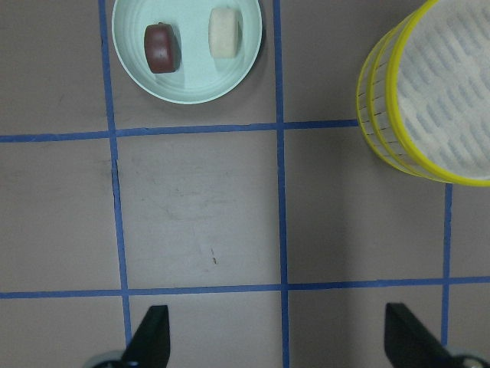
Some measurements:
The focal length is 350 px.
The plate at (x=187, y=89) lies at roughly 19.5 inches from the camera.
The end effector points straight at the brown bun after shifting 4.9 inches to the left and 8.0 inches up.
For pointing at the plate, the required shift in the wrist image is up.
